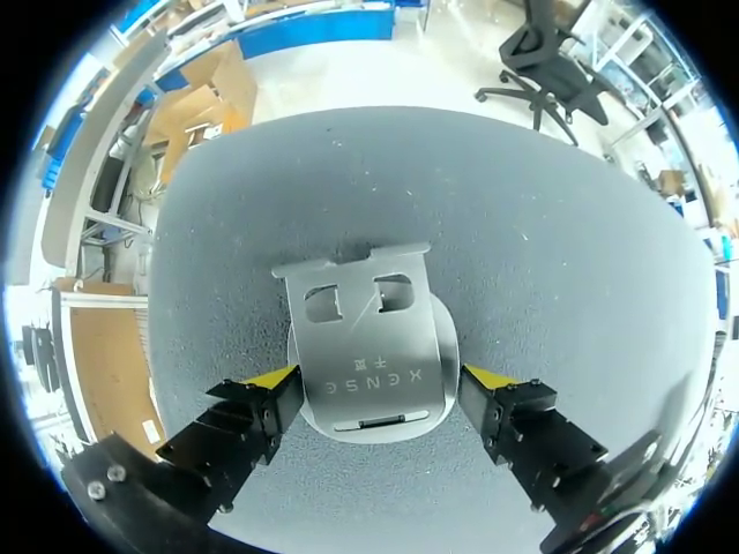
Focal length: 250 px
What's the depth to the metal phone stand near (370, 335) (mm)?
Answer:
97
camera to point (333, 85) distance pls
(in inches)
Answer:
38.2
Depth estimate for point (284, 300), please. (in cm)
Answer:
11.7
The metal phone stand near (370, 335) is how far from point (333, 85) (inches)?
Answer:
56.4
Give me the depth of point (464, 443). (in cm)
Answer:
11.3
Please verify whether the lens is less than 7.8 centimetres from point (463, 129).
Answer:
no
